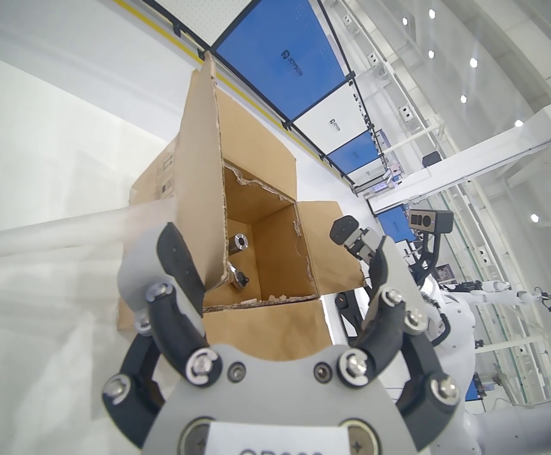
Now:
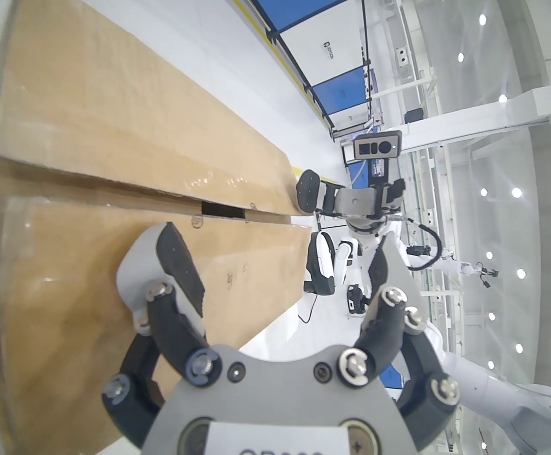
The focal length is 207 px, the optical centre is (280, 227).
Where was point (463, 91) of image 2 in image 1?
[476, 127]
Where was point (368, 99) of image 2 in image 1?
[381, 154]
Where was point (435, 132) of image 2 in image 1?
[459, 169]
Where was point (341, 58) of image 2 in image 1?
[347, 128]
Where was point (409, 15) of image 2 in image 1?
[404, 79]
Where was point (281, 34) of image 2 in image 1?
[294, 122]
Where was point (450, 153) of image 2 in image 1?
[481, 185]
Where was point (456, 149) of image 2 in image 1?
[489, 181]
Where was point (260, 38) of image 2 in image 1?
[277, 129]
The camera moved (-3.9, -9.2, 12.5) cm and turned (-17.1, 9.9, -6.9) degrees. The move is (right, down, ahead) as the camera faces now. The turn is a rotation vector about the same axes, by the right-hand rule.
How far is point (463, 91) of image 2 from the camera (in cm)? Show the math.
Match in image 1: (476, 127)
Lens distortion: too large to triangulate
Depth by eye: about 600.6 cm
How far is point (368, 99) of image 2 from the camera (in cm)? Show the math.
Match in image 1: (381, 154)
Lens distortion: small
With the camera's turn undone = (381, 154) rotated by (17.1, -9.9, 6.9) degrees = (364, 96)
Parallax in x = 364 - 368 = -4 px, too small to triangulate
Depth by eye: about 435.7 cm
